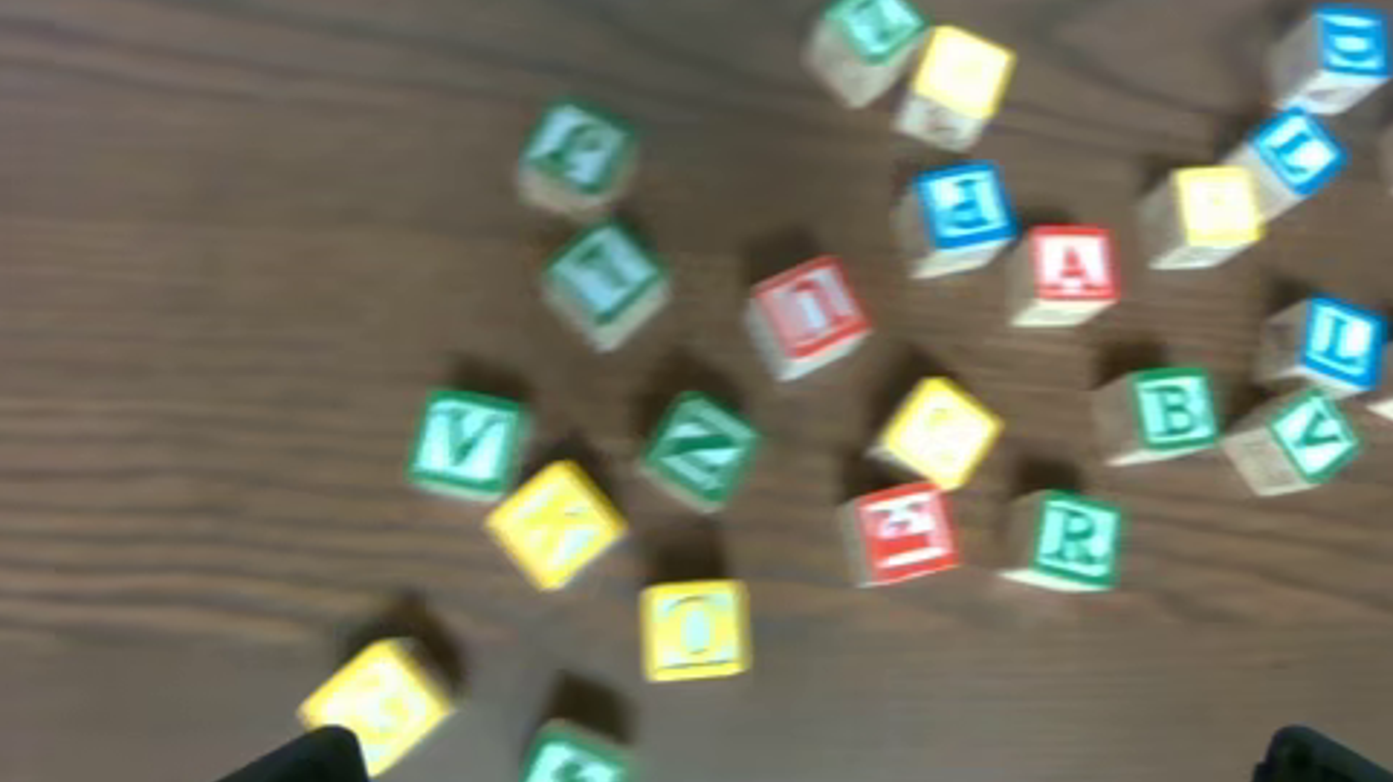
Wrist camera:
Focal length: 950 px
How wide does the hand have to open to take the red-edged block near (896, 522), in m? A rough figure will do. 0.03 m wide.
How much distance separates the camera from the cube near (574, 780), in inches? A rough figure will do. That's 11 in.
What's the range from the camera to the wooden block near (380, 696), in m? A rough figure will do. About 0.28 m.
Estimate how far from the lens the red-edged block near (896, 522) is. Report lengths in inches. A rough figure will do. That's 12 in.
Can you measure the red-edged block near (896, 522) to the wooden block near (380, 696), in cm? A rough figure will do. Roughly 17 cm in a straight line.
